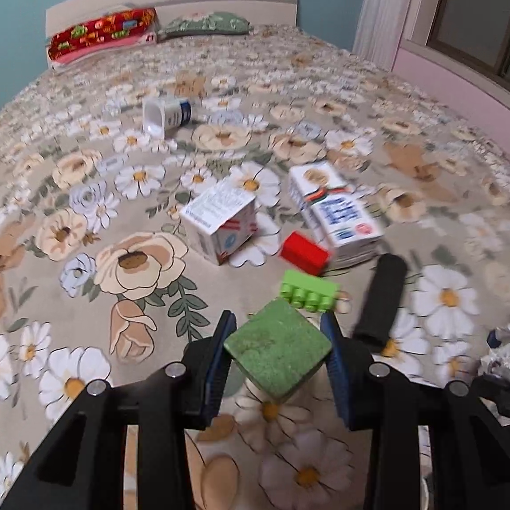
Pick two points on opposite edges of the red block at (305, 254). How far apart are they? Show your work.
Actual size ≈ 4.1 cm
Endpoints: (284, 241), (324, 266)
Size in pixels = sqrt((324 - 284)^2 + (266 - 241)^2) = 47 px
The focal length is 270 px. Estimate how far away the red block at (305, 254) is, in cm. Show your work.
Distance from the camera = focal length * actual size / size in pixels = 270 * 4.1 / 47 = 23.6 cm
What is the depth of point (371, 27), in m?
1.399
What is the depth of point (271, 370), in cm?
8.6
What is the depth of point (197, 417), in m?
0.063
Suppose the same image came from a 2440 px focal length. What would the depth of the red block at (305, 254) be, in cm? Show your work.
Distance from the camera = focal length * actual size / size in pixels = 2440 * 4.1 / 47 = 212.9 cm
